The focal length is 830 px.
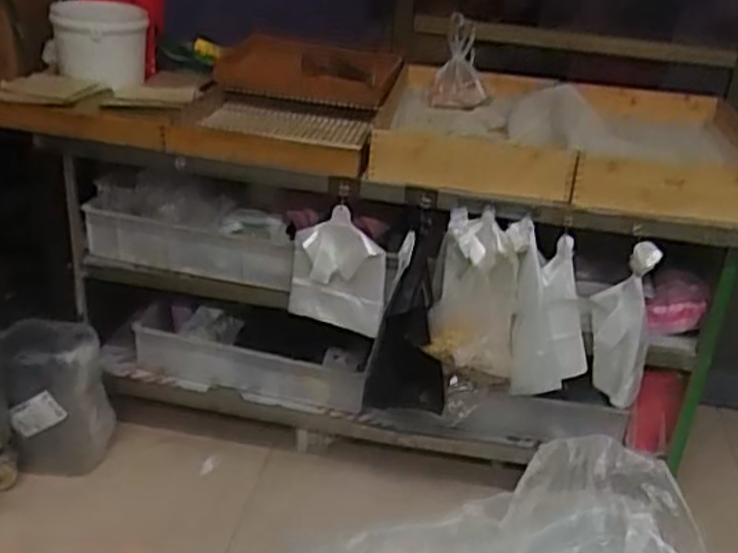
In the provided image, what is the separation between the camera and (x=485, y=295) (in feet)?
5.547

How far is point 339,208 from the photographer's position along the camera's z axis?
67.86 inches

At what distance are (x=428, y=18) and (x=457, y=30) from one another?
36.5 cm

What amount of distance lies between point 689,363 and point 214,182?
3.743ft

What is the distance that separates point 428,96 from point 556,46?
73.2cm

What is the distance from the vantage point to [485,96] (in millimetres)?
2134

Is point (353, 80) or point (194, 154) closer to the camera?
point (194, 154)

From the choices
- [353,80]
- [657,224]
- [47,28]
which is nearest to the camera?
[657,224]

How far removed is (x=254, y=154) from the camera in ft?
5.854

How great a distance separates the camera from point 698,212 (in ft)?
5.280

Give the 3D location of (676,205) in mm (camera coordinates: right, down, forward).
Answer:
(599, -138, 1601)

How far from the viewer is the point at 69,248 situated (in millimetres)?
2133

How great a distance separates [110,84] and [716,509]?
6.359 feet

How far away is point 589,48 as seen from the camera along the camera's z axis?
2.655 m

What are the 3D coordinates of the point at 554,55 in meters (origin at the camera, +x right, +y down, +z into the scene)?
(0.593, -0.708, 2.643)

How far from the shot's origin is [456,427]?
197.9 centimetres

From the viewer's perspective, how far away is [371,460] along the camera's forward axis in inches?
86.68

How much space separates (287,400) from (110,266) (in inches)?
21.96

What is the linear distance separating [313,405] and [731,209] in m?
1.078

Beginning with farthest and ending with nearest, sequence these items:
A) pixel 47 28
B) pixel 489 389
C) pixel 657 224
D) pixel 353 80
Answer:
pixel 47 28 > pixel 353 80 > pixel 489 389 > pixel 657 224

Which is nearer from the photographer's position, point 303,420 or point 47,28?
point 303,420

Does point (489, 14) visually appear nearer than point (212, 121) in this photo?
No

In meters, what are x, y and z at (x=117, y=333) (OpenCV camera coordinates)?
(-0.685, 0.156, 2.280)
